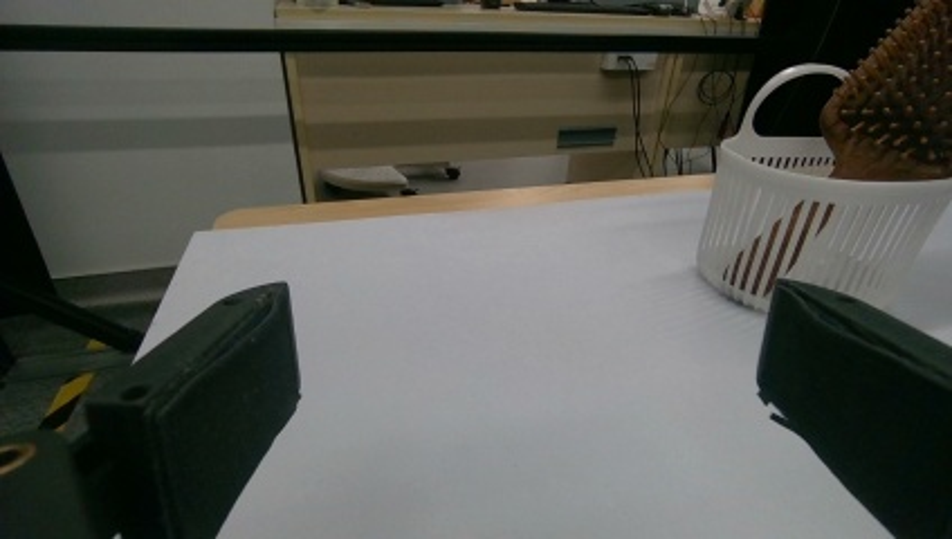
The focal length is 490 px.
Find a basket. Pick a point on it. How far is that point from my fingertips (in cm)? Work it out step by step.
Where the fingertips would meet: pixel (518, 302), depth ≈ 11.4 cm
Basket: pixel (820, 241), depth ≈ 28.0 cm
Ahead = object depth − fingertip depth = 28.0 − 11.4 = 16.6 cm
Right of the fingertips ≈ 19.0 cm
Down from the fingertips ≈ -2.4 cm
Total distance = √(ahead² + right² + down²) = √(16.6² + 19.0² + (-2.4)²) = 25.3 cm
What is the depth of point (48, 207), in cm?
119.8
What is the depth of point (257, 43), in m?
0.929
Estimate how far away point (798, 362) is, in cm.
8.3
